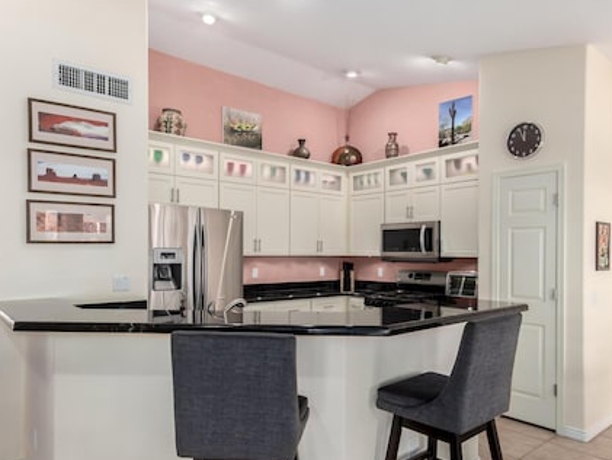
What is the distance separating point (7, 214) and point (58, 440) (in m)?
1.36

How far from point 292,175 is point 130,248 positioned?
238 cm

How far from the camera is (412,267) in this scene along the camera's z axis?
515cm

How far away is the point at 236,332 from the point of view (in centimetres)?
157

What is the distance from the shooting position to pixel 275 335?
1.51 metres

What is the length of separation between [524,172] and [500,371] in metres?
2.21

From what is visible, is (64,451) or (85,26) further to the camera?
(85,26)

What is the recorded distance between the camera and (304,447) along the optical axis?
6.49ft

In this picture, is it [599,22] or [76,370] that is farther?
[599,22]

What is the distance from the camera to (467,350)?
1784mm

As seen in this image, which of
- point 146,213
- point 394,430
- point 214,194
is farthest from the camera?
point 214,194

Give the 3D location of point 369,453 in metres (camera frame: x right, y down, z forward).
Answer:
(0.29, 1.01, 2.06)

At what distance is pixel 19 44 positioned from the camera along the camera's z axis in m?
2.78

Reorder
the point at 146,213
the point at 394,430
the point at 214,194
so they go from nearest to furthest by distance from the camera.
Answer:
the point at 394,430, the point at 146,213, the point at 214,194

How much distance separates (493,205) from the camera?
12.6 ft

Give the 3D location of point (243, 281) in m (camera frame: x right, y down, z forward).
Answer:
(-0.65, 0.55, 4.87)

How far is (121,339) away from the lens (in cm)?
205

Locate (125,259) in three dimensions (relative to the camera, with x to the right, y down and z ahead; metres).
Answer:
(-1.18, 0.20, 3.09)

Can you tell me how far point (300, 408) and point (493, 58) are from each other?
334cm

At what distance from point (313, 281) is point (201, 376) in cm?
419

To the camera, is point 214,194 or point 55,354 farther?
point 214,194

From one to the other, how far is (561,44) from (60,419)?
4.00 m

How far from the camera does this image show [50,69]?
9.42 feet
